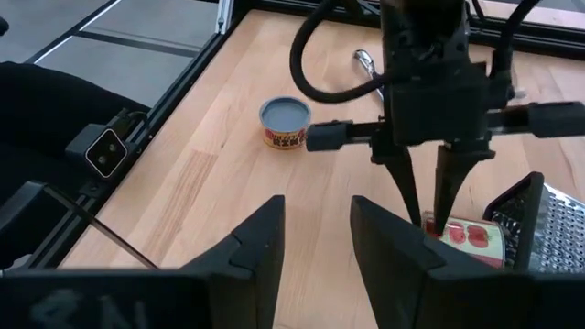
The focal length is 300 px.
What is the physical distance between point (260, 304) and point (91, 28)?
2.474 metres

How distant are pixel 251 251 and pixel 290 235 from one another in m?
0.249

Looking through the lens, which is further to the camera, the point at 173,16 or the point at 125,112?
the point at 173,16

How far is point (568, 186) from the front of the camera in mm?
353

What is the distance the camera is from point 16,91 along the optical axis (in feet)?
1.842

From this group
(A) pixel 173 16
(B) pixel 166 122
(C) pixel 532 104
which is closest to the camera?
(C) pixel 532 104

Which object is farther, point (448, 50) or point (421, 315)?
point (448, 50)

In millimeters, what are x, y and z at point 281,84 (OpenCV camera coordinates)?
(-17, -122, 455)

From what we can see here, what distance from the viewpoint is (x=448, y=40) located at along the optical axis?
0.633 feet

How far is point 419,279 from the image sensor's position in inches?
2.39

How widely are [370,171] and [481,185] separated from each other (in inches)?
5.18

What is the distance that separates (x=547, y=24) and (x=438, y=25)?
53.3 cm

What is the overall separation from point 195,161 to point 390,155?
239 mm

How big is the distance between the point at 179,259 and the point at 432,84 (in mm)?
265

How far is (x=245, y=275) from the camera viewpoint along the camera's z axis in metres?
0.055

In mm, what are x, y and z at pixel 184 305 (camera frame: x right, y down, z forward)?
(-12, 16, 34)

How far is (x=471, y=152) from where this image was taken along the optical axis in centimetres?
20.6

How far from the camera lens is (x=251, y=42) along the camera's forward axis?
52.7cm

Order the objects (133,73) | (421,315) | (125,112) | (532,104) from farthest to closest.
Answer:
(133,73) > (125,112) > (532,104) > (421,315)

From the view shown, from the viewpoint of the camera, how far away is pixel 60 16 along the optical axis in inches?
79.58

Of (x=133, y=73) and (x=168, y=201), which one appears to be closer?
(x=168, y=201)

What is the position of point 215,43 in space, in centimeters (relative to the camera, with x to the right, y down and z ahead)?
(-13.5, -21.2, 51.9)

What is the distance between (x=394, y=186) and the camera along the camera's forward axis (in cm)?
34.7
